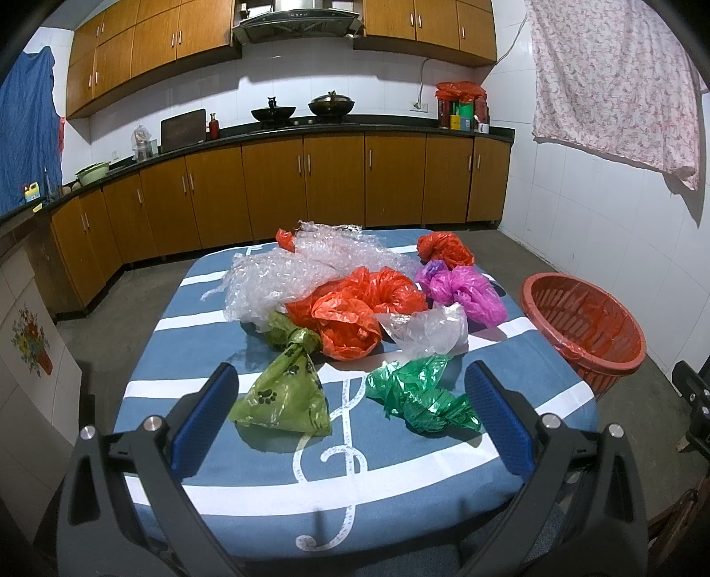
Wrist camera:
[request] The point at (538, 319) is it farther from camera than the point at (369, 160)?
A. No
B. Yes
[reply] A. No
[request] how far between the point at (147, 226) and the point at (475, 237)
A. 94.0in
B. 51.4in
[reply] A. 94.0in
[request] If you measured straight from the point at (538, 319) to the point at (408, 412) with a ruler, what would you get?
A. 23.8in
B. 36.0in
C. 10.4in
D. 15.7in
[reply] C. 10.4in
